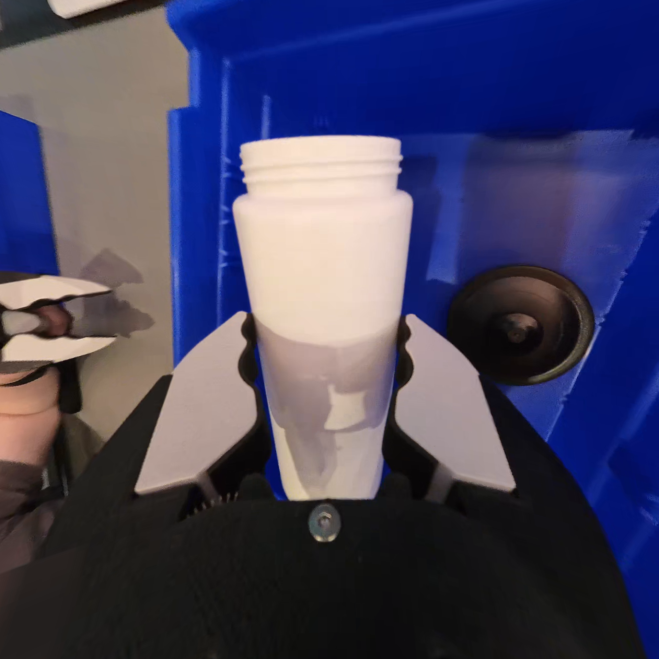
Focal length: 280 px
| the point at (173, 193) observed depth | 13 centimeters |
| point-to-point distance the point at (187, 622)–the point at (531, 63) | 18 centimeters |
| closest between the point at (162, 296) and the point at (187, 622) | The point at (187, 622) |
| the point at (501, 616)/the point at (239, 397) farther from lens | The point at (239, 397) |
| closest to lens, the point at (531, 63) or the point at (510, 219) | The point at (531, 63) |
